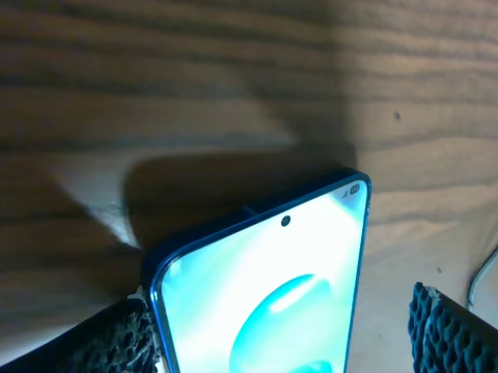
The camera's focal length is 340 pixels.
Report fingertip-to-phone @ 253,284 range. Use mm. ~11 mm.
